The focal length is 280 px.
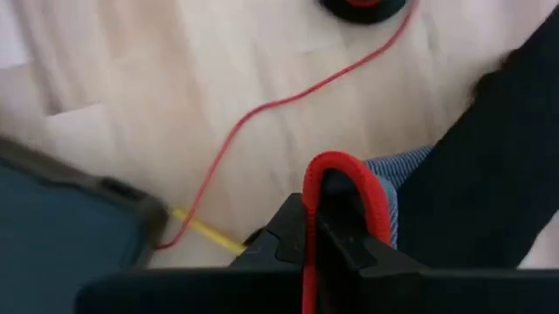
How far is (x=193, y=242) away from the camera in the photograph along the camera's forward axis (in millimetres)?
169

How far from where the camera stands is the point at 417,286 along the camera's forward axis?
0.125 ft

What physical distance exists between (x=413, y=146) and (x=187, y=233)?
14.7 centimetres

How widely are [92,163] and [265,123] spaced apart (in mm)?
103

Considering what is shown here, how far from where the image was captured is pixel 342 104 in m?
0.169

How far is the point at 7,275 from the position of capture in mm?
129

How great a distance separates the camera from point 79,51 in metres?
0.159

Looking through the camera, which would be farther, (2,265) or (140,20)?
(140,20)

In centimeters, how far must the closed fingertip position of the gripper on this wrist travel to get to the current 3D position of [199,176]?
8.3

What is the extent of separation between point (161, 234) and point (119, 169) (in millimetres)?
45

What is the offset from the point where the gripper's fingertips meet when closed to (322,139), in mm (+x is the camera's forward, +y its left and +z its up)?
(61, -14, 30)

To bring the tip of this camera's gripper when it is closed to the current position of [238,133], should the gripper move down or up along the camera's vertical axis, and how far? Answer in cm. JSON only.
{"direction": "up", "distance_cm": 3.3}

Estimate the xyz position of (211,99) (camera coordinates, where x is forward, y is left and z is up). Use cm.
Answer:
(16.5, 4.0, 3.4)

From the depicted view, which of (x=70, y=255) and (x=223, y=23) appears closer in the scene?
(x=70, y=255)

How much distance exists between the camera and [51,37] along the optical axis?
0.158m

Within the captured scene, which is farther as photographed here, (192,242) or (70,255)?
(192,242)

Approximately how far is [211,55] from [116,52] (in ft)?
0.177

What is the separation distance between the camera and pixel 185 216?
168 mm

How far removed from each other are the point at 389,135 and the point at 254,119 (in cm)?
8.2

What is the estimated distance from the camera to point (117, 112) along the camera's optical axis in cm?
16.2

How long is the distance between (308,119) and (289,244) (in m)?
0.112

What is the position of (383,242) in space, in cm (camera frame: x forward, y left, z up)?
(6.9, -2.5, -2.1)

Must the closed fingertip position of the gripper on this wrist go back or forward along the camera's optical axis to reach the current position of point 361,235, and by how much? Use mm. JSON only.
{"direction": "back", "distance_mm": 37}

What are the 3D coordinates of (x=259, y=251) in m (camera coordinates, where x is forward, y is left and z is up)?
(0.063, 0.005, -0.021)

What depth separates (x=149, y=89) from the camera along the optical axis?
0.163 meters
